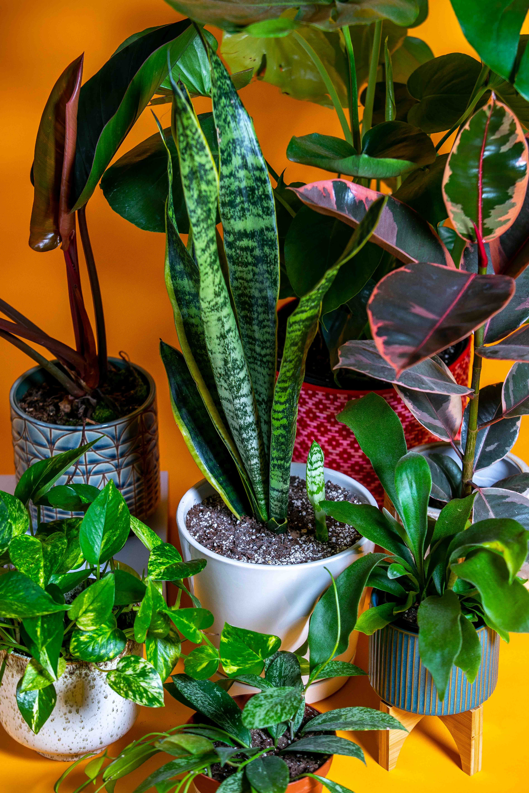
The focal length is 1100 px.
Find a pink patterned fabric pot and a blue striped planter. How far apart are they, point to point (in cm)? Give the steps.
Pink patterned fabric pot: at (343, 437), depth ≈ 120.9 cm
Blue striped planter: at (418, 680), depth ≈ 92.5 cm
Offset across the image ≈ 19.9 cm
Depth offset = 120.9 − 92.5 = 28.4 cm
Distance = √(offset across the image² + depth offset²) = √(19.9² + 28.4²) = 34.7 cm
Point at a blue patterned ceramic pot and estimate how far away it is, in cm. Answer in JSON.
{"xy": [103, 457], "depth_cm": 115.9}
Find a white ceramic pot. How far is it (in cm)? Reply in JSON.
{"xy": [269, 584], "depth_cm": 96.3}
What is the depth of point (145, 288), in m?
1.48
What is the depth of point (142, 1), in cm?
131.8
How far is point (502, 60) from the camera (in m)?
0.82
